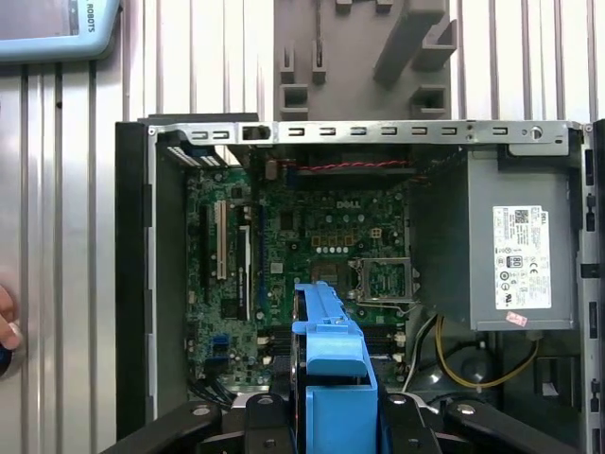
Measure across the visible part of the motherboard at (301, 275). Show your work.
Real size ≈ 24.3 cm
Endpoints: (189, 280), (412, 272)
Size in the image = sqrt((412 - 189)^2 + (280 - 272)^2) = 223 px
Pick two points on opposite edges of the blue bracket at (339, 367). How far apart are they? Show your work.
Real size ≈ 2.0 cm
Endpoints: (306, 371), (370, 364)
Size in the image = sqrt((370 - 306)^2 + (371 - 364)^2) = 64 px
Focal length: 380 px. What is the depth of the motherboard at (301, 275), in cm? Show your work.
Distance = focal length * real size / size in the image = 380 * 24.3 / 223 = 41.4 cm
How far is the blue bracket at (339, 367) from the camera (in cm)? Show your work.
Distance = focal length * real size / size in the image = 380 * 2.0 / 64 = 11.9 cm
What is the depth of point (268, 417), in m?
0.103
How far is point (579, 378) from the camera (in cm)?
27.4
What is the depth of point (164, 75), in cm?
44.3
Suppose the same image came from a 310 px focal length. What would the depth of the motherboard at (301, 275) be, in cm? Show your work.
Distance = focal length * real size / size in the image = 310 * 24.3 / 223 = 33.8 cm
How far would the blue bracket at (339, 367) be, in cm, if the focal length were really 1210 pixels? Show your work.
Distance = focal length * real size / size in the image = 1210 * 2.0 / 64 = 37.8 cm
